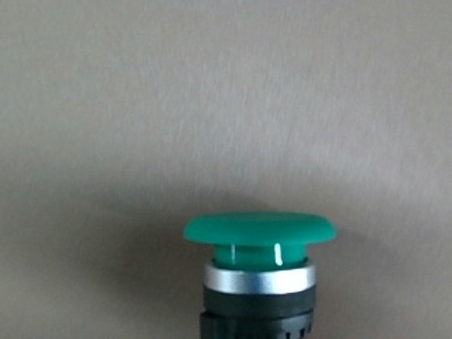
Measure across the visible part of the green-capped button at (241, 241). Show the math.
Real size ≈ 3.1 cm
Opposite edges: (195, 241), (322, 241)
Apparent size = 322 - 195 = 127 px
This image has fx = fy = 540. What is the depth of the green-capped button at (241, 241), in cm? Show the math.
Distance from the camera = focal length × real size / apparent size = 540 × 3.1 / 127 = 13.2 cm
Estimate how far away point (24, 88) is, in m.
0.15
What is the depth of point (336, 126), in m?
0.16
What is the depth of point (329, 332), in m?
0.16
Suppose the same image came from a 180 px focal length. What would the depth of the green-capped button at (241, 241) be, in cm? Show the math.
Distance from the camera = focal length × real size / apparent size = 180 × 3.1 / 127 = 4.4 cm
